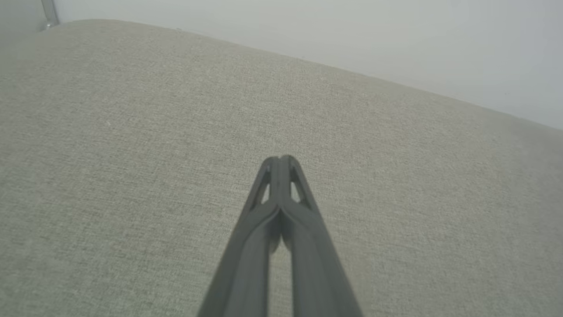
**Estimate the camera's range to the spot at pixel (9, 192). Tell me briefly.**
Its depth is about 19.5 cm.

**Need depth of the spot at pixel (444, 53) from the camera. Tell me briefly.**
About 57.3 cm.

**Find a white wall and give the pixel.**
(331, 1)

